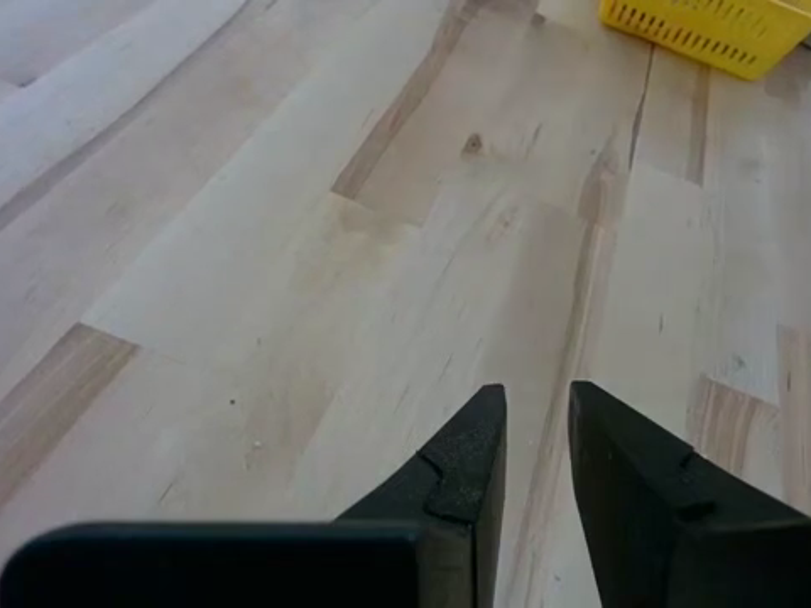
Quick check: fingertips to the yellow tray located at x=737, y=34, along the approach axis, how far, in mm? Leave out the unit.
318
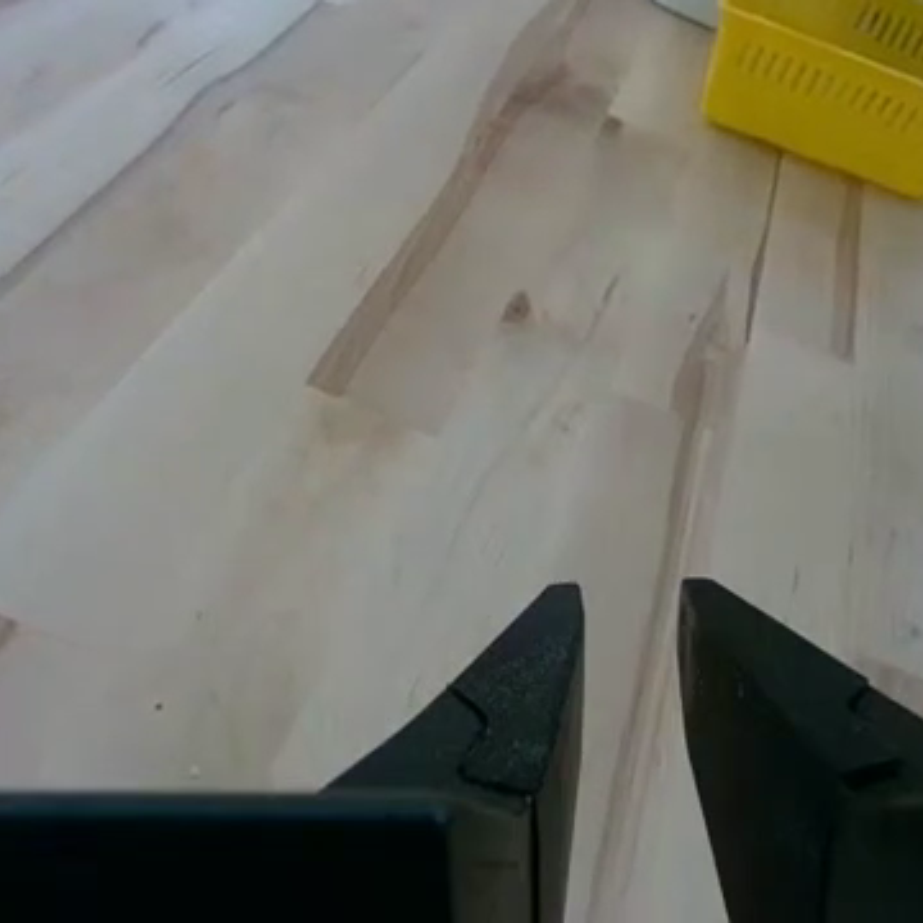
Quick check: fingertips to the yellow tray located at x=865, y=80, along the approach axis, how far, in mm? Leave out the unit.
314
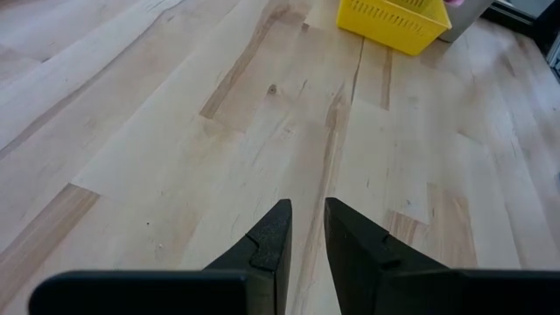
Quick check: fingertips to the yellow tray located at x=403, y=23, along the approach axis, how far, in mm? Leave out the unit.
314
